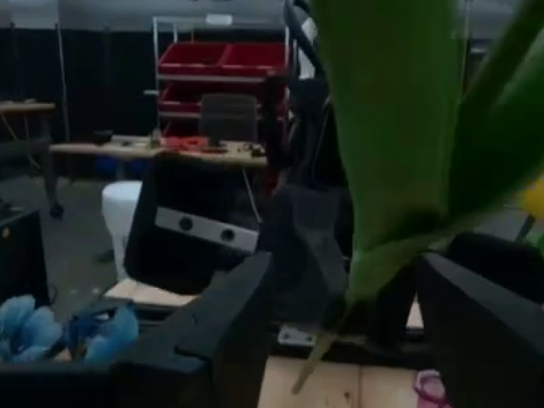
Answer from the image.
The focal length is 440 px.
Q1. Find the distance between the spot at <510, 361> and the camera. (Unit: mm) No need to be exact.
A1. About 64 mm.

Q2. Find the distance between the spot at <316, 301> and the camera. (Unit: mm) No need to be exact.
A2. About 131 mm.

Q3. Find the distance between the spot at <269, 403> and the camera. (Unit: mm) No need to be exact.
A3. About 488 mm.

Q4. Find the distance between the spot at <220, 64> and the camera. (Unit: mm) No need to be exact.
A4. About 3564 mm.

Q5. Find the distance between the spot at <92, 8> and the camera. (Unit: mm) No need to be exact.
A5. About 4431 mm.

